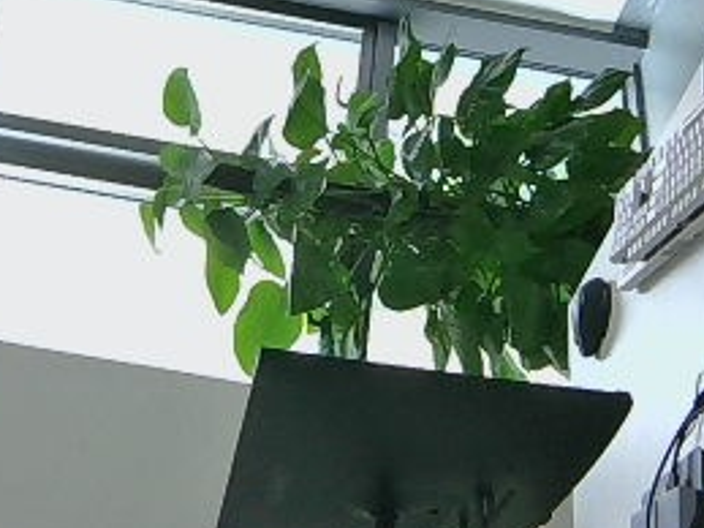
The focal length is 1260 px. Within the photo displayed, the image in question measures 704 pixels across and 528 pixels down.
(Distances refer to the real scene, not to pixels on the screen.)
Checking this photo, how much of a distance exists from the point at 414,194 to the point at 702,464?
2001mm

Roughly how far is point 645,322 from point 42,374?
1.746 metres

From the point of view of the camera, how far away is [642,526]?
134.3 centimetres

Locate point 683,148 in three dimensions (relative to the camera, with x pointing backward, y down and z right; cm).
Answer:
(-137.1, -12.5, 35.8)

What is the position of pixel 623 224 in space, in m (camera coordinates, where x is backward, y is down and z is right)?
(-1.564, -0.049, 0.333)

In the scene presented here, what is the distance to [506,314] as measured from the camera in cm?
318.3

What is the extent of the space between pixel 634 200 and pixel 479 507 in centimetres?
46.9

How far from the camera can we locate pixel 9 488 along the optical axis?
2.737 meters

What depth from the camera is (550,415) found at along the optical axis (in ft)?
3.633

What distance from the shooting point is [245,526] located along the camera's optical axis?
139.2 cm

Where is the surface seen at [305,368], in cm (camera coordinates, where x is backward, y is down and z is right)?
(-106.2, 8.6, -3.9)

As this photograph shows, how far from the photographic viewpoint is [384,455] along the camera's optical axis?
3.888 feet

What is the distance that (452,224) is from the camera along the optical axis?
125.91 inches

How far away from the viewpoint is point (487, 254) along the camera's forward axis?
314.3 cm

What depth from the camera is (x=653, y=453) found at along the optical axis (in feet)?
4.679
